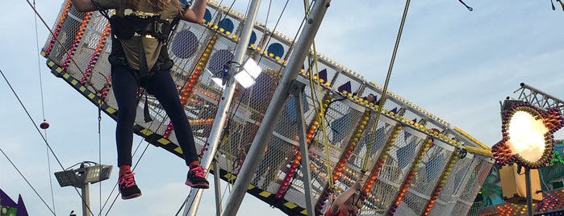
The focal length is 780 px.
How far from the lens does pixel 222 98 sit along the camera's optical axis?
984 centimetres

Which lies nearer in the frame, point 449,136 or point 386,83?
point 386,83

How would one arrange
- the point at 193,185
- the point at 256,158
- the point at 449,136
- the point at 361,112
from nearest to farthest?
the point at 193,185 → the point at 256,158 → the point at 361,112 → the point at 449,136

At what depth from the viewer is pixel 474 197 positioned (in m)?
17.3

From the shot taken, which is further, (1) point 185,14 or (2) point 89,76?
(2) point 89,76

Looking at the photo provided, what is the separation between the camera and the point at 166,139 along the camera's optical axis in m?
15.3

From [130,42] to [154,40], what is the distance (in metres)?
0.15

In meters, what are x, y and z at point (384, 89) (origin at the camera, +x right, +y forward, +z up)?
(0.96, 7.23, 0.18)

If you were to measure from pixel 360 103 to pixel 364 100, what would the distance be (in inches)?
10.1

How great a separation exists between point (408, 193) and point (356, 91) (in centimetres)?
241

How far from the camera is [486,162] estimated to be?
1723 cm

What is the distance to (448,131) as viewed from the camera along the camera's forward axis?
1797 cm

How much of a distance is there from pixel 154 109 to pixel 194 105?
3.13 feet

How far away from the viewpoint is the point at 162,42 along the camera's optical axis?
4938 mm

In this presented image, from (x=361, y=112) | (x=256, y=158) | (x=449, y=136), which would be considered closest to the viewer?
(x=256, y=158)

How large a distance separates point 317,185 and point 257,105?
195cm

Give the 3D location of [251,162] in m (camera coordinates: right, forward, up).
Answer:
(-0.28, 7.03, -0.49)

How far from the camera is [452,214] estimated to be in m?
17.0

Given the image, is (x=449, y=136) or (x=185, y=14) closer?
(x=185, y=14)

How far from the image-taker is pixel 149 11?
4898 millimetres

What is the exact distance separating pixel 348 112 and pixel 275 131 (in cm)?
151

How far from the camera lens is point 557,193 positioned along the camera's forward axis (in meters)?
27.6

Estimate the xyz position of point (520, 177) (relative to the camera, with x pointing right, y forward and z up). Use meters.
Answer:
(3.13, 10.21, -0.92)
